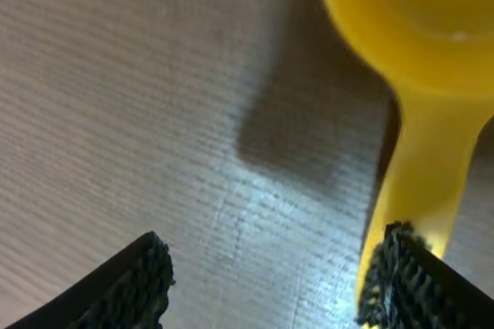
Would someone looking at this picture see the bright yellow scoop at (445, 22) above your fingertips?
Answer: yes
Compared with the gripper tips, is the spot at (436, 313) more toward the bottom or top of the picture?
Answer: bottom
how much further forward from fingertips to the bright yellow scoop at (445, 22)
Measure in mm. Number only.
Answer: 27
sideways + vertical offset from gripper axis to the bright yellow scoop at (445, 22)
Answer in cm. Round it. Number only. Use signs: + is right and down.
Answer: (+4, -5)
